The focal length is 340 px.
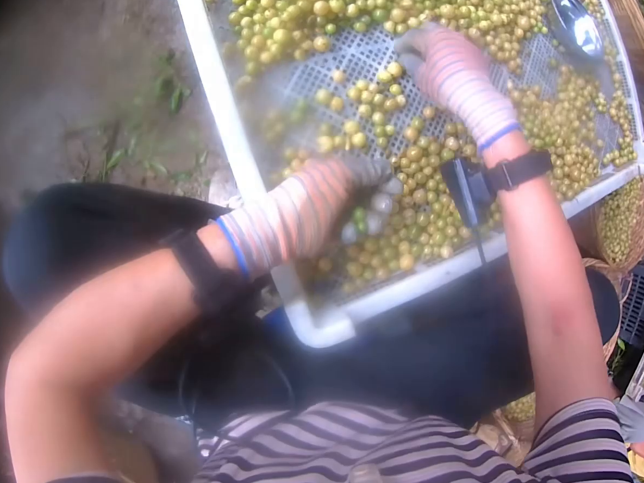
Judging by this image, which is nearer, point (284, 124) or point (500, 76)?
point (284, 124)

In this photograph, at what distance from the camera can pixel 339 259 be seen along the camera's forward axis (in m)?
0.371

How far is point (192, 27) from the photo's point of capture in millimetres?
273

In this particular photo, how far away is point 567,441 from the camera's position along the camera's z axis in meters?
0.172

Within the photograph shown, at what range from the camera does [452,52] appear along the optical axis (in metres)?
0.267

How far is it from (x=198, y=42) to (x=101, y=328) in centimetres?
27.8

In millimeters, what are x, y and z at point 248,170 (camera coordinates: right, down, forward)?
(-71, -68, 314)

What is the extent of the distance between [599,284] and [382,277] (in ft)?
0.999

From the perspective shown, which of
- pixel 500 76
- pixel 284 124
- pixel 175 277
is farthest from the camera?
pixel 500 76

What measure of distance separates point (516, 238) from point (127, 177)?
2.115ft

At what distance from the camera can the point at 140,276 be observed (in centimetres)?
19.8

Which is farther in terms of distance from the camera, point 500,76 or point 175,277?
point 500,76

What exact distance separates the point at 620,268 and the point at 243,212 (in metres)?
1.001

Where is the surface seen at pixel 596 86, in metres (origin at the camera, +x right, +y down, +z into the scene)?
(0.537, -0.305, 0.434)

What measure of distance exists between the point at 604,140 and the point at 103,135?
986 mm

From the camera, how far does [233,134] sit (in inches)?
12.00

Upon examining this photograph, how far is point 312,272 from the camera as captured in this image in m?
0.369

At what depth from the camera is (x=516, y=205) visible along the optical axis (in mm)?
265

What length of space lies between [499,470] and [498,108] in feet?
1.019

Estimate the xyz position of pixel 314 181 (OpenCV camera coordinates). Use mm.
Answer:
(-5, -45, 250)

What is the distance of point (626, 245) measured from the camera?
70.0cm

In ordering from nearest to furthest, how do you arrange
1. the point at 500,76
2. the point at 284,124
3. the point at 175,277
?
the point at 175,277 → the point at 284,124 → the point at 500,76
